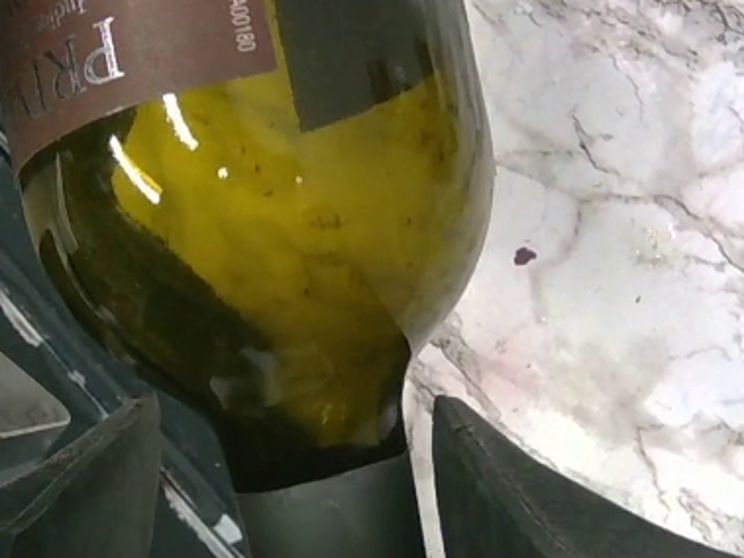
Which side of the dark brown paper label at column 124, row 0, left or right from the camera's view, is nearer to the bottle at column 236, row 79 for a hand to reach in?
right
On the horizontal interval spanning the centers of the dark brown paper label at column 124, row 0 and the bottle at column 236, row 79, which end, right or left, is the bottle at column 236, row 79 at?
right
